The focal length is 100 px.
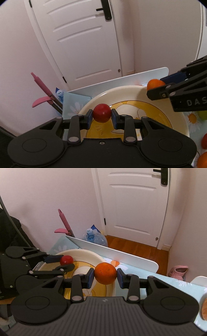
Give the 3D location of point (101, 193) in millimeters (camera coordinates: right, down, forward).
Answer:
(-31, -638, 1030)

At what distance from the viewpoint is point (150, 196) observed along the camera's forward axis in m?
0.784

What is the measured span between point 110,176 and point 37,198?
0.754 m

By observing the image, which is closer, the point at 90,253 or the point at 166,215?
the point at 90,253

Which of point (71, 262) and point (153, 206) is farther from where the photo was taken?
point (153, 206)

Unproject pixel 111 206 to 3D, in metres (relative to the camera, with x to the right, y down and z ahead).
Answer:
(0.082, -0.504, 1.099)

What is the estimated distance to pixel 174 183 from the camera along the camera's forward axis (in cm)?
54.9

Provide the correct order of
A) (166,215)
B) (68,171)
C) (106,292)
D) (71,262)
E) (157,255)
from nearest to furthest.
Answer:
(106,292)
(71,262)
(68,171)
(166,215)
(157,255)

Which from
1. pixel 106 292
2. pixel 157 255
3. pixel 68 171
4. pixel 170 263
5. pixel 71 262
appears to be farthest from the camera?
pixel 157 255

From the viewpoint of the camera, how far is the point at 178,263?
669 millimetres

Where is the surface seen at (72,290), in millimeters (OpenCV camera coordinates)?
(-25, 33, 67)

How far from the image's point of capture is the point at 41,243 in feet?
2.106

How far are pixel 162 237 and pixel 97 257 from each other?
1.110 metres

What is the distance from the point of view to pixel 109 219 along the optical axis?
4.124ft

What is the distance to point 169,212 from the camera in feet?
2.561

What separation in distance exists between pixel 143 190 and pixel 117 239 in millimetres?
807

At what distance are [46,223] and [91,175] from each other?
73.9 centimetres

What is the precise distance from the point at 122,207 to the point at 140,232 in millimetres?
396

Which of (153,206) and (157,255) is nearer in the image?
(153,206)

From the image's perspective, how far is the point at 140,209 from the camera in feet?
3.108

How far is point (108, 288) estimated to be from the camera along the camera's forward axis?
179 millimetres

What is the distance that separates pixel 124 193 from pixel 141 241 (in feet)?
2.188

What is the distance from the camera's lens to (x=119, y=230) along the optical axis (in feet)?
4.319
